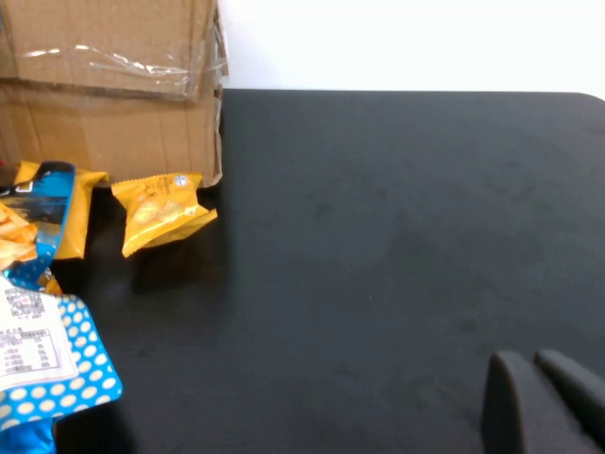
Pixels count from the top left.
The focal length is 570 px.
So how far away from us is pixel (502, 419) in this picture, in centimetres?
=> 10.5
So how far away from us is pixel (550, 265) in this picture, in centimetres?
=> 46.6
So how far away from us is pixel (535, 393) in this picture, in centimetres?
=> 9.5
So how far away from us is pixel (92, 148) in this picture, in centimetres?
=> 44.8
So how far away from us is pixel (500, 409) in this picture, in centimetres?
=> 10.6
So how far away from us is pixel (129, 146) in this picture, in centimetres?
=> 44.9
